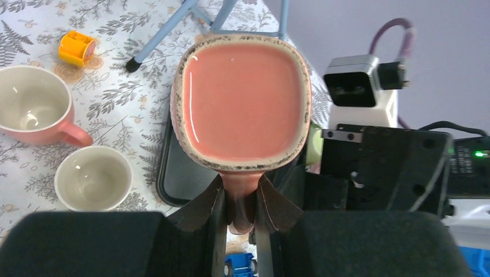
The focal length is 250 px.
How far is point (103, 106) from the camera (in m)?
0.41
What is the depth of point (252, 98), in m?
0.09
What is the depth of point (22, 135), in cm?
27.7
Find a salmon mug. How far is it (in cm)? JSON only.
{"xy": [240, 98], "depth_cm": 8.9}
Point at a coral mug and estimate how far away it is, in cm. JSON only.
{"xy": [36, 101], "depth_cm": 34.8}
